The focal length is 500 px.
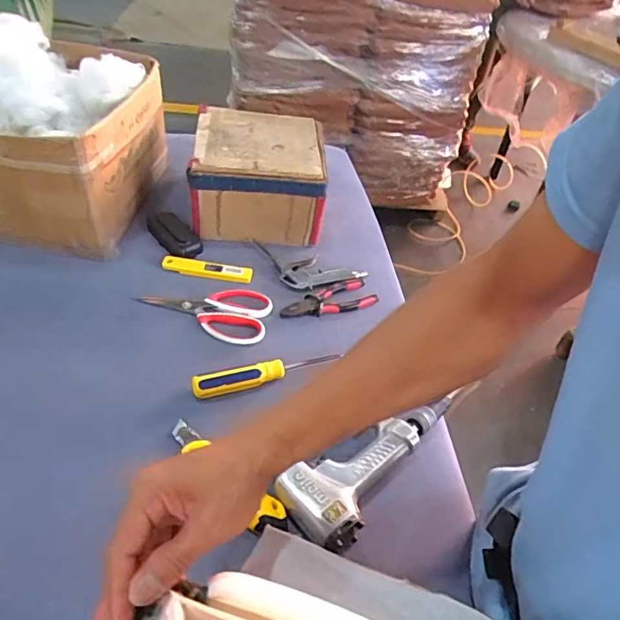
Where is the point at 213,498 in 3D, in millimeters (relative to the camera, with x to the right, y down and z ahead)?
(-61, 119, 315)

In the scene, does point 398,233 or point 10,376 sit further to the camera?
point 398,233

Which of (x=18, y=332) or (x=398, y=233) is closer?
(x=18, y=332)

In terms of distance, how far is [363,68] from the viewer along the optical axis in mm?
1686

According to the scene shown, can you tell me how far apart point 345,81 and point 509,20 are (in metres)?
0.777

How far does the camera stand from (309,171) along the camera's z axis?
79.3cm

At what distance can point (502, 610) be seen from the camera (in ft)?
1.377

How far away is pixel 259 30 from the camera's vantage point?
162.4 cm

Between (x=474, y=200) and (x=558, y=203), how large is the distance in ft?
7.838

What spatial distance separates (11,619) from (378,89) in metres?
1.760

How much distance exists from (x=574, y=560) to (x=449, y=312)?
174 mm

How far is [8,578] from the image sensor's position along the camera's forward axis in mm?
467

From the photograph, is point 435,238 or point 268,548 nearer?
point 268,548

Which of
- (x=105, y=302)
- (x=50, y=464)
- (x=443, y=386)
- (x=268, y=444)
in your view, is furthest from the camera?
(x=105, y=302)

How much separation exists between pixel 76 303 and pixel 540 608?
0.640m

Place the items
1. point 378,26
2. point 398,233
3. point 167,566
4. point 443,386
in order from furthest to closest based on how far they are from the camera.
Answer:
point 398,233 → point 378,26 → point 443,386 → point 167,566

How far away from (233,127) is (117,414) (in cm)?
52.4

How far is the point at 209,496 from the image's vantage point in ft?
1.040

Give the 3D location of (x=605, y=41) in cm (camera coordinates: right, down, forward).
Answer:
(106.2, -96.6, 179.6)

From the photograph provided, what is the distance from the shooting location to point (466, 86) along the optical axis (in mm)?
1834

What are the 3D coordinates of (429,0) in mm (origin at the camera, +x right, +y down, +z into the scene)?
(374, -969, 1564)

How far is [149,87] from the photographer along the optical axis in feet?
2.554

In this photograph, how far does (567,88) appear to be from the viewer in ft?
5.654
